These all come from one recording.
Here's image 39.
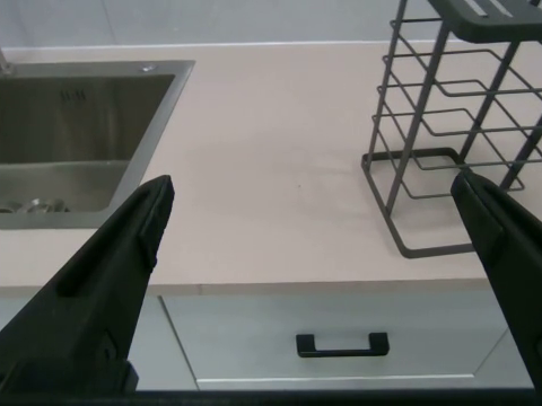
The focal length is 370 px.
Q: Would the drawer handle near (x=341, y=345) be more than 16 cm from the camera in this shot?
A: yes
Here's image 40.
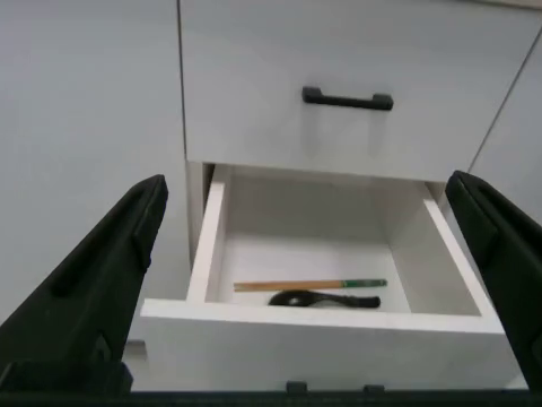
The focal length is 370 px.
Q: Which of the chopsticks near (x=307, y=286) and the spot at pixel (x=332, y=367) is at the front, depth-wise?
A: the spot at pixel (x=332, y=367)
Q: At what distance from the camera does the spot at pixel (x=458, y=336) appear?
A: around 32.9 cm
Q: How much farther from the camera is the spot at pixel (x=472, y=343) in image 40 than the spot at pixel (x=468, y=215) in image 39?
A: 22.2 cm
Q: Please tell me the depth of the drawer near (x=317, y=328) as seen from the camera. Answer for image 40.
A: around 31.9 cm
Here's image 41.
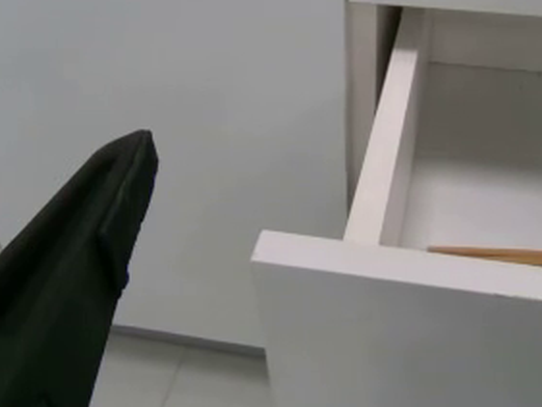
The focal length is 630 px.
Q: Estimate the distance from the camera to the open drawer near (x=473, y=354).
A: around 26.7 cm
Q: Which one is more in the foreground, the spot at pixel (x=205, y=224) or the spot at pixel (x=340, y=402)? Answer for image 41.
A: the spot at pixel (x=340, y=402)
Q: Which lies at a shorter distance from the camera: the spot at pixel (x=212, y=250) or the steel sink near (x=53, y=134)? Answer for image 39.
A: the spot at pixel (x=212, y=250)
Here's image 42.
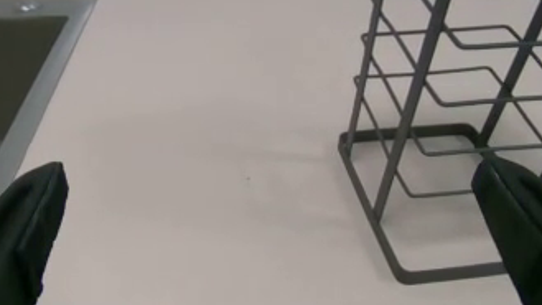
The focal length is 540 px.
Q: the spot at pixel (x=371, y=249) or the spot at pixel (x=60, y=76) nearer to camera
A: the spot at pixel (x=371, y=249)
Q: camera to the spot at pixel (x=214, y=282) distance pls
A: around 35.6 cm
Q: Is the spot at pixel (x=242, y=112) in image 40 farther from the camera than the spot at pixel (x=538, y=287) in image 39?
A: yes
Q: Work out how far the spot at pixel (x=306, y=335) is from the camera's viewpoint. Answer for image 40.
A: around 32.6 cm
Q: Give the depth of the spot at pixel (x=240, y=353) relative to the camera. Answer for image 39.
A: around 40.1 cm
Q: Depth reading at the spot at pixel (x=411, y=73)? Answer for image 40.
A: around 39.7 cm
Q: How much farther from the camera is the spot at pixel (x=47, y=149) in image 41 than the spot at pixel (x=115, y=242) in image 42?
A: 18.3 cm
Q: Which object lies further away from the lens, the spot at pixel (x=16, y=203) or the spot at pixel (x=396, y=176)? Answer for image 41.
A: the spot at pixel (x=16, y=203)
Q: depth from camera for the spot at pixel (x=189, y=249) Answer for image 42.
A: around 37.8 cm
